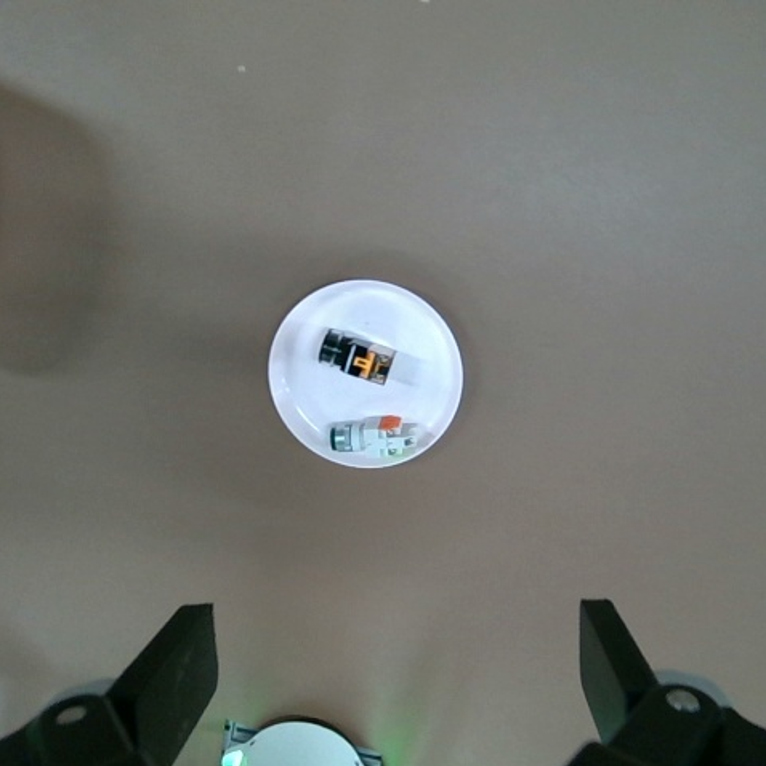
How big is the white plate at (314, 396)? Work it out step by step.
True size ≈ 18.5 cm
Edges: (270, 374), (462, 374)
Size in the image = 462 - 270 = 192 px
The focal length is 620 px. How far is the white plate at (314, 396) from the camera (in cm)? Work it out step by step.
Depth = focal length * true size / size in the image = 620 * 18.5 / 192 = 59.7 cm
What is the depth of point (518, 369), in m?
0.60
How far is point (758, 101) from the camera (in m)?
0.53
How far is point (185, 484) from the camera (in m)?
0.65
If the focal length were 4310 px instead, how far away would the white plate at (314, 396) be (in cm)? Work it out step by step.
Depth = focal length * true size / size in the image = 4310 * 18.5 / 192 = 415.3 cm
